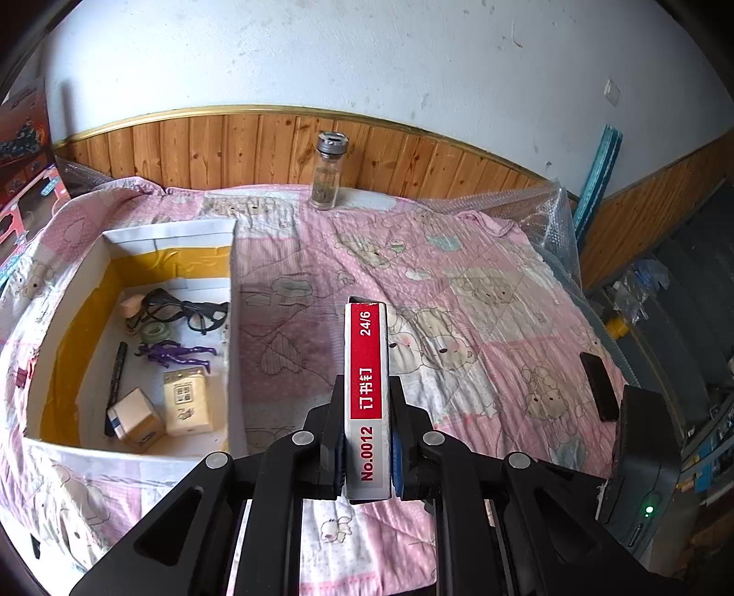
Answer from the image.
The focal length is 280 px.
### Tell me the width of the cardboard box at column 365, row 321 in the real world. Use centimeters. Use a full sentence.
The span of the cardboard box at column 365, row 321 from edge to edge is 1.4 centimeters.

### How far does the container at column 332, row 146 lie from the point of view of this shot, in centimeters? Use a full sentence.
Measured from the camera, the container at column 332, row 146 is 52.3 centimeters away.

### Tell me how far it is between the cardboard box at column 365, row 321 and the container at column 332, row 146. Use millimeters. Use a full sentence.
The real-world distance between the cardboard box at column 365, row 321 and the container at column 332, row 146 is approximately 558 millimeters.

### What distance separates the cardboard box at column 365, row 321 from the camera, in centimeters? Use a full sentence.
Measured from the camera, the cardboard box at column 365, row 321 is 9.8 centimeters away.

